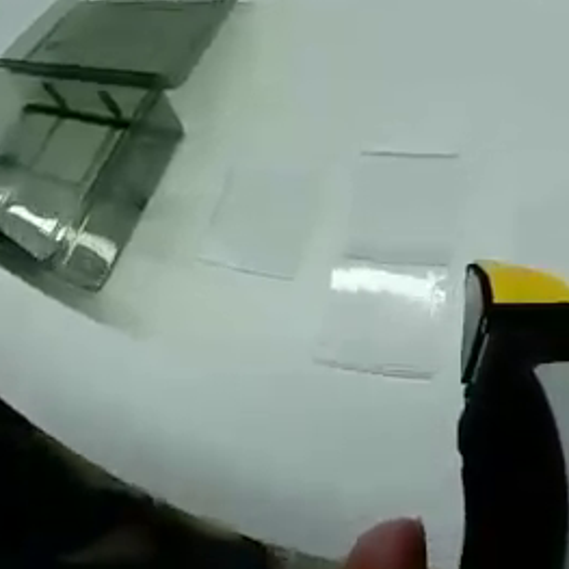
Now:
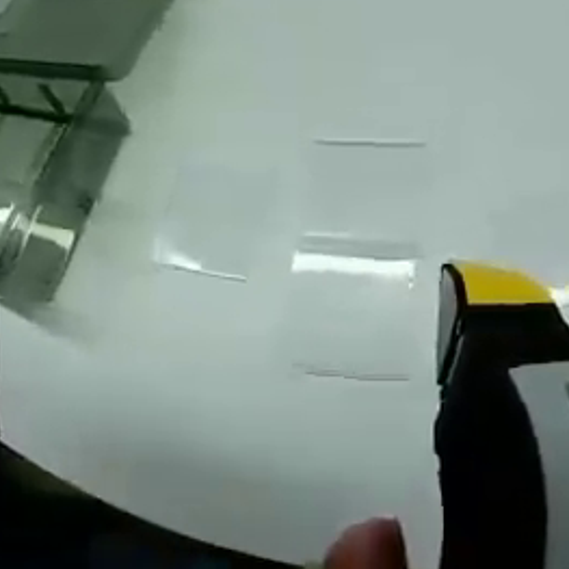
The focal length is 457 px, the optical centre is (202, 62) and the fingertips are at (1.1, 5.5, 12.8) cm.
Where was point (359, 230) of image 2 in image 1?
[396, 236]
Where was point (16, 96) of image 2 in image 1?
[73, 100]
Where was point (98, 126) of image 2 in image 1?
[154, 131]
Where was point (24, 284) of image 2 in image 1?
[73, 278]
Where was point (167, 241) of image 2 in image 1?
[216, 240]
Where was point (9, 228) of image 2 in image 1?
[61, 227]
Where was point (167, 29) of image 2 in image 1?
[221, 41]
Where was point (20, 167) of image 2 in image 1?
[77, 168]
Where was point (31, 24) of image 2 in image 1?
[88, 33]
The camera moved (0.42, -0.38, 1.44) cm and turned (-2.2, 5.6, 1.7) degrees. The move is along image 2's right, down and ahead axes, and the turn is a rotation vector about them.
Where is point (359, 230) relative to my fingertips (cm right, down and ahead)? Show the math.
In image 1: (396, 236)
Lens distortion: too large to triangulate
Estimated depth ≈ 17.8 cm
Right of the camera ≈ 6.7 cm
Down from the camera ≈ 7.2 cm
Offset = (right, down, depth) - fingertips = (6.7, 7.2, 17.8) - (1.1, 5.5, 12.8) = (5.6, 1.7, 5.0) cm
Is that point where the fingertips would close? no
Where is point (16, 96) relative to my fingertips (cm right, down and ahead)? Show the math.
In image 1: (73, 100)
Lens distortion: too large to triangulate
Estimated depth ≈ 28.2 cm
Right of the camera ≈ -12.3 cm
Down from the camera ≈ 2.2 cm
Offset = (right, down, depth) - fingertips = (-12.3, 2.2, 28.2) - (1.1, 5.5, 12.8) = (-13.4, -3.3, 15.4) cm
Is that point where the fingertips would close? no
